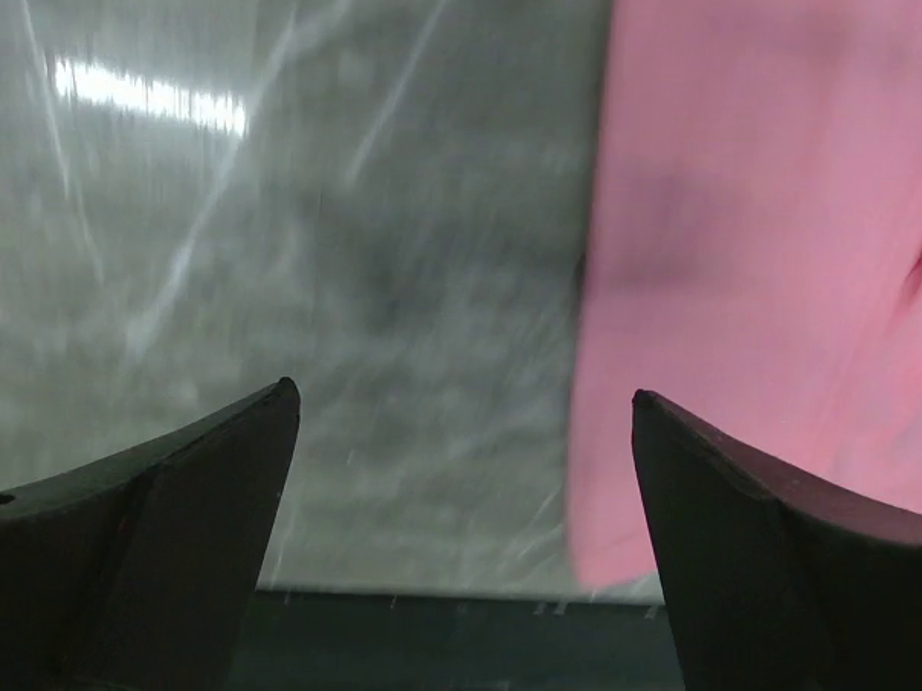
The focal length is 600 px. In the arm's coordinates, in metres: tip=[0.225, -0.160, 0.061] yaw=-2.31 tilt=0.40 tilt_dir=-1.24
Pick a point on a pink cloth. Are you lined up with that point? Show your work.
Pink cloth: pixel (782, 255)
Where the gripper would land: (438, 303)
Error right in the image: about 0.117 m
Error up in the image: about 0.010 m
Image right, in the arm's axes = (cos(yaw), sin(yaw)) = (cos(-2.31), sin(-2.31)) = (-0.674, -0.739)
Image up, in the arm's axes = (-sin(yaw), cos(yaw)) = (0.739, -0.674)
Move = error right * image right + error up * image up = 0.117 * (-0.674, -0.739) + 0.010 * (0.739, -0.674) = (-0.071, -0.093) m
Goal = tip + move = (0.225, -0.160) + (-0.071, -0.093) = (0.154, -0.253) m
Length of the move = sqrt((-0.071)^2 + (-0.093)^2) = 0.117 m
Lined up (within 0.02 m)? 0.117 >= 0.02, so no
